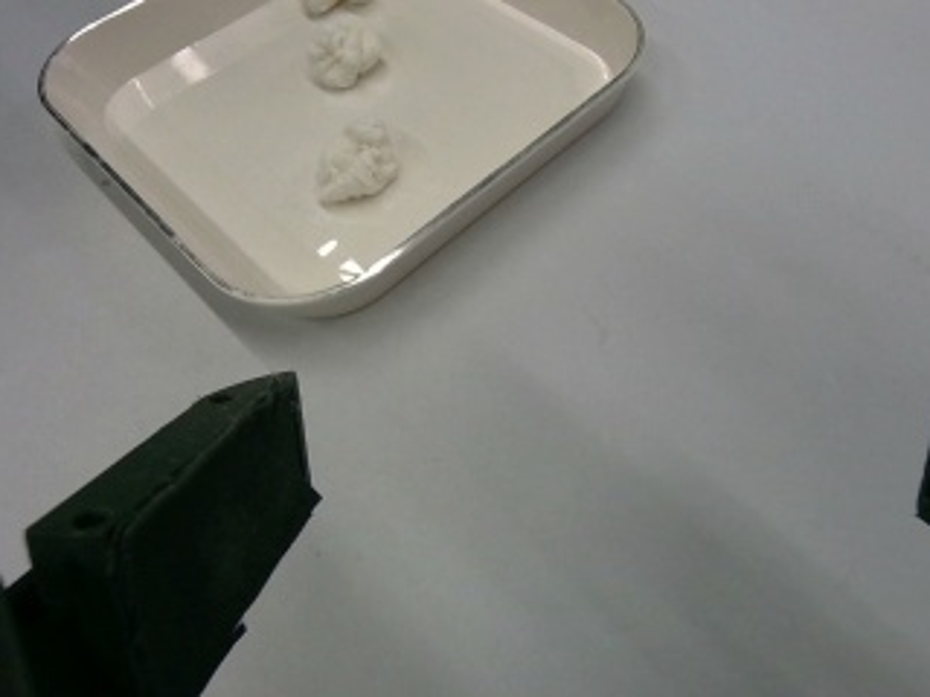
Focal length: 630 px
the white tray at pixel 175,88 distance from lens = 8 inches
